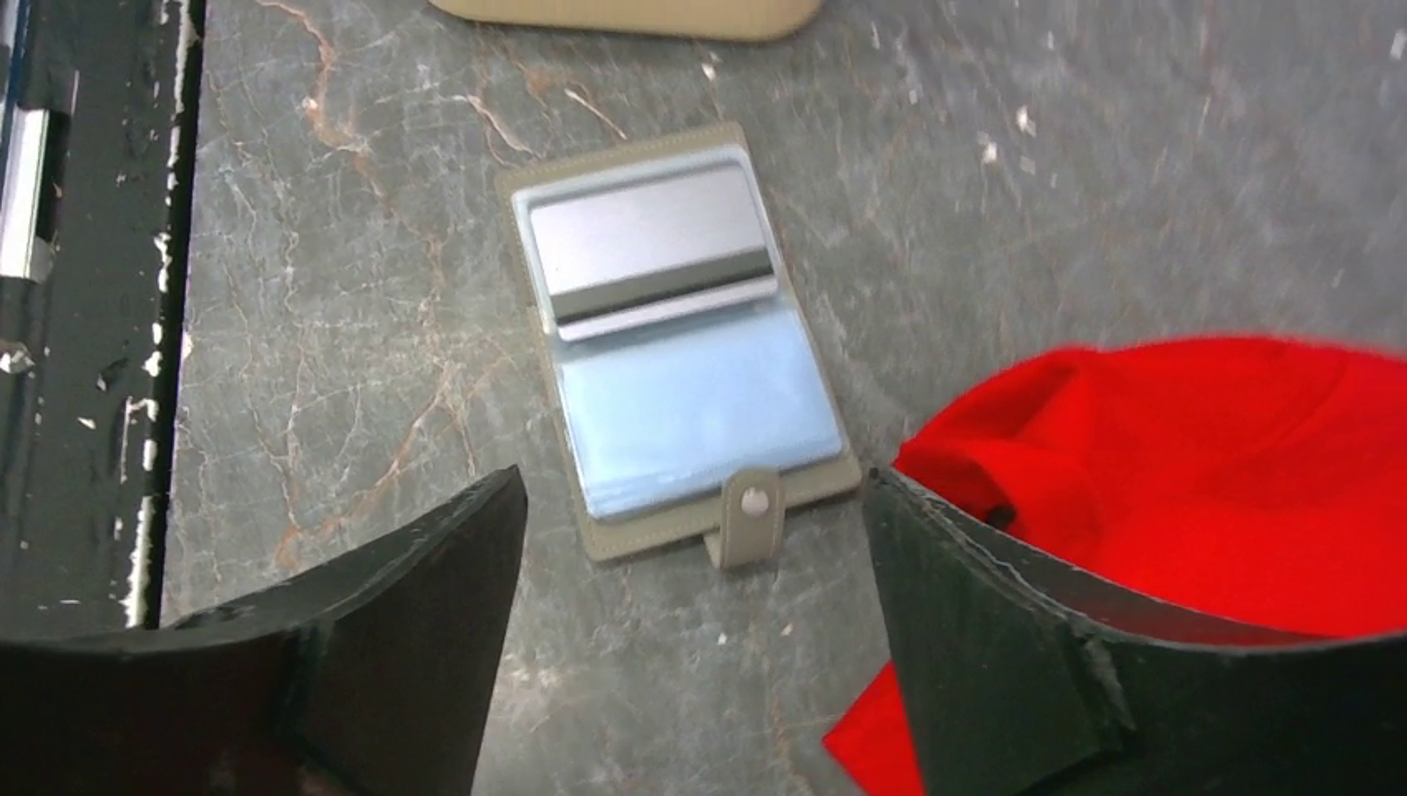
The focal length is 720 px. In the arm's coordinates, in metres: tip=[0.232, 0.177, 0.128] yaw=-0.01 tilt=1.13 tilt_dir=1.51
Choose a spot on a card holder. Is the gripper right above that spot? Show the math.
Card holder: pixel (696, 422)
Where the gripper would land: (660, 519)
Error right in the image ≈ 0.013 m
Error up in the image ≈ 0.035 m
Image right, in the arm's axes = (cos(yaw), sin(yaw)) = (cos(-0.01), sin(-0.01)) = (1.000, -0.010)
Image up, in the arm's axes = (-sin(yaw), cos(yaw)) = (0.010, 1.000)
Move = error right * image right + error up * image up = 0.013 * (1.000, -0.010) + 0.035 * (0.010, 1.000) = (0.013, 0.035) m
Target = tip + move = (0.232, 0.177) + (0.013, 0.035) = (0.245, 0.212) m
Distance to move = sqrt(0.013^2 + 0.035^2) = 0.037 m
Lined up (within 0.02 m)? 0.037 >= 0.02, so no
